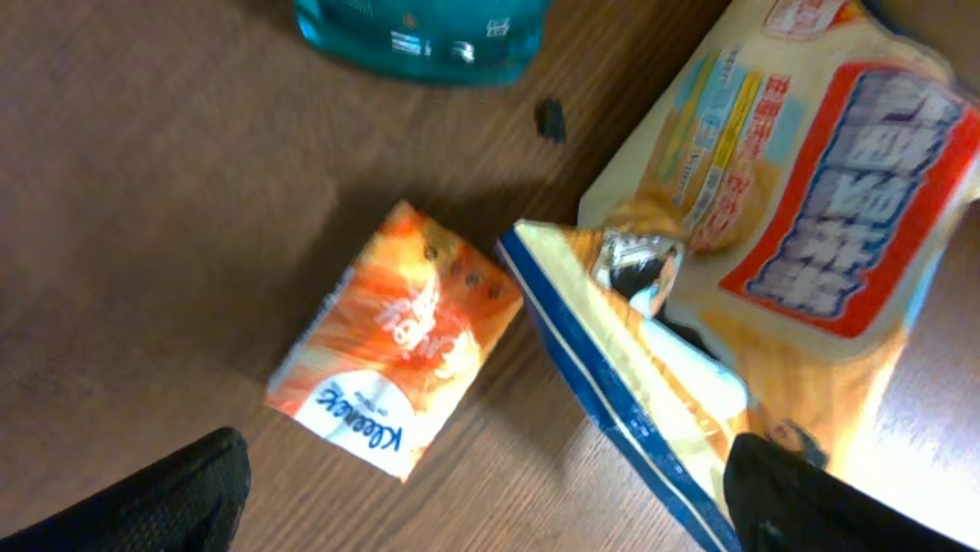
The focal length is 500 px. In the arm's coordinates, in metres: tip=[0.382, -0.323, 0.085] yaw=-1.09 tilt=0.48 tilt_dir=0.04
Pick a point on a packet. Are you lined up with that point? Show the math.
Packet: at (375, 374)
Spot straight below the gripper: (445, 392)
Error right in the image: about -0.020 m
Error up in the image: about 0.006 m
Image right, in the arm's axes = (cos(yaw), sin(yaw)) = (cos(-1.09), sin(-1.09)) = (0.462, -0.887)
Image up, in the arm's axes = (-sin(yaw), cos(yaw)) = (0.887, 0.462)
Move = error right * image right + error up * image up = -0.020 * (0.462, -0.887) + 0.006 * (0.887, 0.462) = (-0.004, 0.021) m
Target = tip + move = (0.382, -0.323) + (-0.004, 0.021) = (0.378, -0.302) m
Distance to move = sqrt((-0.004)^2 + 0.021^2) = 0.021 m
Lined up (within 0.02 m)? 0.021 >= 0.02, so no
